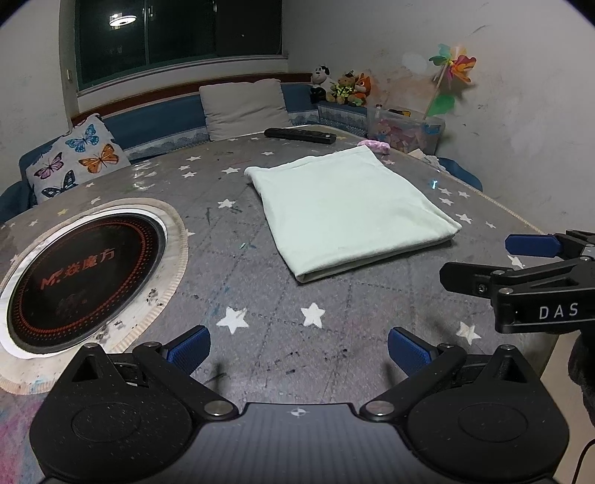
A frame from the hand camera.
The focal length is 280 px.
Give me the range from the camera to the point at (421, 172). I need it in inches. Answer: 17.3
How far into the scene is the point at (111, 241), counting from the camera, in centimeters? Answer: 28.5
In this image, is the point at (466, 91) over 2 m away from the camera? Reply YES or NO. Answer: NO
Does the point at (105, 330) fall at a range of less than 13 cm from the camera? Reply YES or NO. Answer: NO
